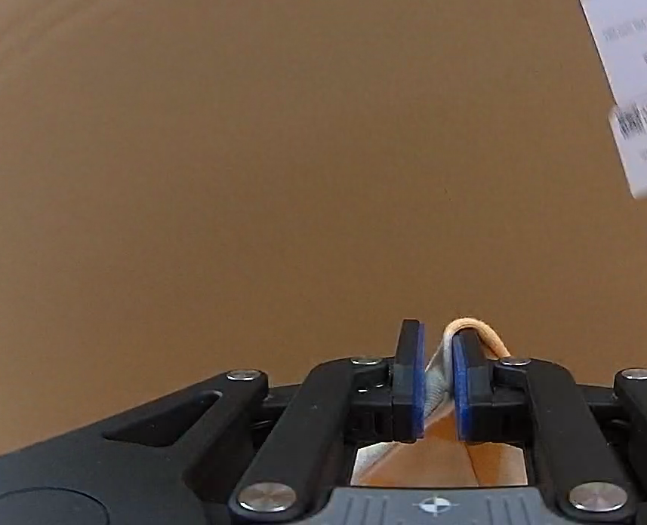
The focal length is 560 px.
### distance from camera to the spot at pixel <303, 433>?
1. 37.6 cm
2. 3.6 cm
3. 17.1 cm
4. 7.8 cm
4.

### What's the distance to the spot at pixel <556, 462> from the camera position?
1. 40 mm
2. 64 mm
2.

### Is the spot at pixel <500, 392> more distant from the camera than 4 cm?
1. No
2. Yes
2.

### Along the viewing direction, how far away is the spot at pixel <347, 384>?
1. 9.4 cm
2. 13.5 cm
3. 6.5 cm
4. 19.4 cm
1.

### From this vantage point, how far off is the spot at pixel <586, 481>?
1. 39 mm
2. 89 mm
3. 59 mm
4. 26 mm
3.

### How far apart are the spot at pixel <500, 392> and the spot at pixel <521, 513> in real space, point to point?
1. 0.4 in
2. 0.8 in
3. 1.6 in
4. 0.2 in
3.

